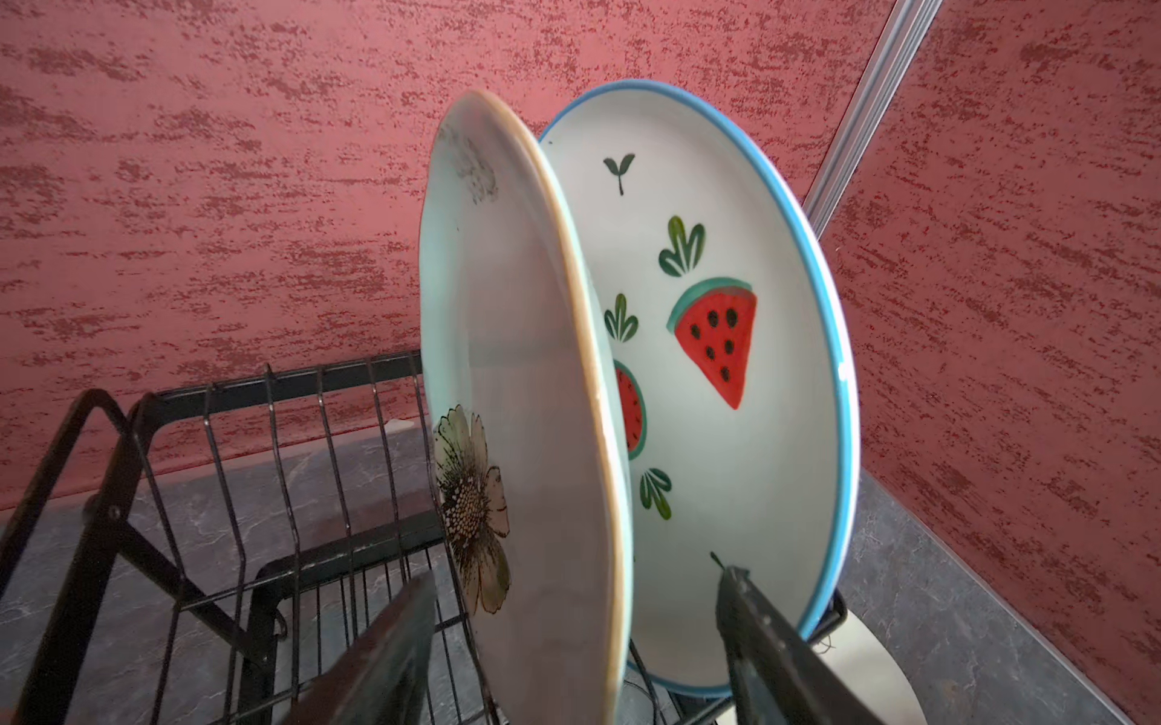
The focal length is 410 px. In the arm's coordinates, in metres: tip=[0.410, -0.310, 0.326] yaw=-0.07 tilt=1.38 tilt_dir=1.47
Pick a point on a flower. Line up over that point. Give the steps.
Flower: pixel (473, 507)
Spot straight below the gripper: (572, 596)
Offset right in the picture ~ -0.034 m
Offset up in the picture ~ 0.066 m
Picture right, in the arm's axes = (cos(yaw), sin(yaw)) = (cos(-0.07), sin(-0.07)) = (0.998, -0.070)
Picture up, in the arm's axes = (-sin(yaw), cos(yaw)) = (0.070, 0.998)
Move = offset right * picture right + offset up * picture up = -0.034 * (0.998, -0.070) + 0.066 * (0.070, 0.998) = (-0.029, 0.068) m
Target = tip + move = (0.410, -0.310) + (-0.029, 0.068) = (0.381, -0.242) m
Distance to move = sqrt((-0.029)**2 + 0.068**2) = 0.074 m
Already lined up (within 0.02 m)? 0.074 >= 0.02, so no
